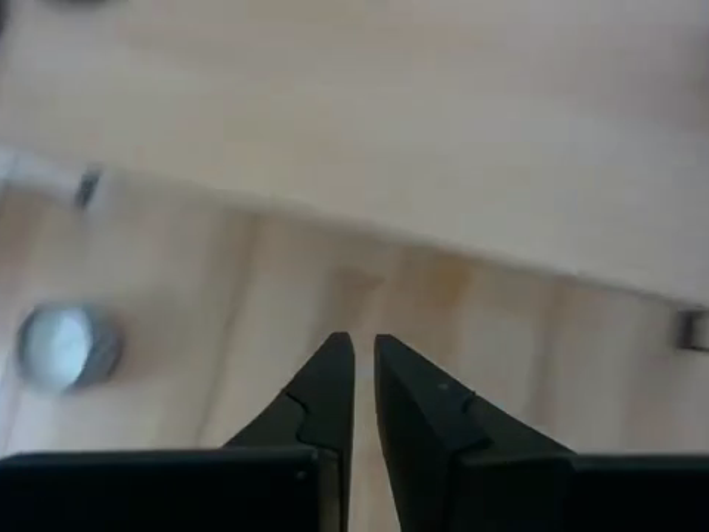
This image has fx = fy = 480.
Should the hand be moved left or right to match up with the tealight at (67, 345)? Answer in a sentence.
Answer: From the hand's current position, the tealight at (67, 345) is to the left.
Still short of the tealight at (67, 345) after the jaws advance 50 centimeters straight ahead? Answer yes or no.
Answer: No.
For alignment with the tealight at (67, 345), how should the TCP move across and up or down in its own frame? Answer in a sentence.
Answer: In the tool frame, pointing the fingers straight at the tealight at (67, 345) calls for a shift of 20.8 centimeters left and 12.5 centimeters down.
